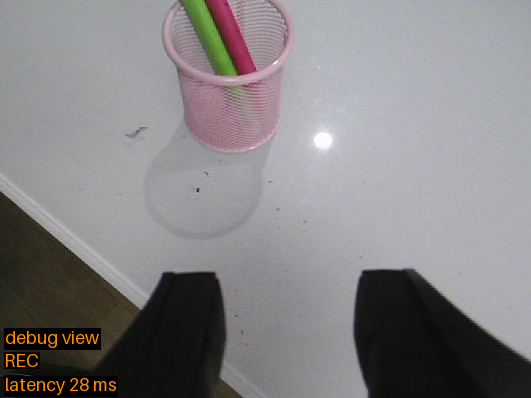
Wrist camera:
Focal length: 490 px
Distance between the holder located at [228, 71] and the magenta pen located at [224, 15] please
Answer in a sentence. The distance of the holder located at [228, 71] from the magenta pen located at [224, 15] is about 1.7 inches.
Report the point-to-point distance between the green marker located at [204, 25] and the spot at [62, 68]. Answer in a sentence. The direct distance between the green marker located at [204, 25] and the spot at [62, 68] works out to 7.4 inches.
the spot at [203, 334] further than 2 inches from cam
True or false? true
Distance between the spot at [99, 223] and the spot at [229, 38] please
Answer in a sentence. The distance separating the spot at [99, 223] and the spot at [229, 38] is roughly 6.7 inches.
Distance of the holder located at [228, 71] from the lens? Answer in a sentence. From the lens, the holder located at [228, 71] is about 13.3 inches away.
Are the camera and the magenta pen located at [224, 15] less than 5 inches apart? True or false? false
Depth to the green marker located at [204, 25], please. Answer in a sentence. From where the picture was taken, the green marker located at [204, 25] is about 12.3 inches away.
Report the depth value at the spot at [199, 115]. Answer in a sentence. Seen from the camera, the spot at [199, 115] lies at a depth of 14.7 inches.
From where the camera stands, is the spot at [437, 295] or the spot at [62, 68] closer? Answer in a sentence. In this photo, of the spot at [437, 295] and the spot at [62, 68], the one closer to the camera is the spot at [437, 295].
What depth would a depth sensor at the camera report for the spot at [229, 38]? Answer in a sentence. The depth of the spot at [229, 38] is 12.4 inches.
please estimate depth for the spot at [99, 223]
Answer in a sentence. The distance from the camera to the spot at [99, 223] comes out to 14.8 inches.
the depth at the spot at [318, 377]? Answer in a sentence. In this image, the depth of the spot at [318, 377] is roughly 13.2 inches.
